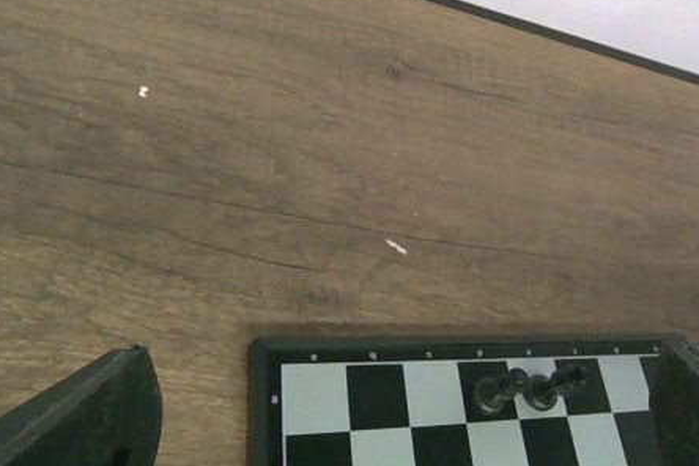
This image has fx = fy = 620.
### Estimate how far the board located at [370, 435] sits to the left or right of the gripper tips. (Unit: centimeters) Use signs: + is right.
-1.6

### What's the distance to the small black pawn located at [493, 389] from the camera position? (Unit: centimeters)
33.0

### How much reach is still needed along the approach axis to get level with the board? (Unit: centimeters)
14.3

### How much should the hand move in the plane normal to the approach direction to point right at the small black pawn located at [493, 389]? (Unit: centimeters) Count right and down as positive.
(4.8, 18.0)

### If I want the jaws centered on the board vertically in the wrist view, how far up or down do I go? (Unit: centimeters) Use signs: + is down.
17.7

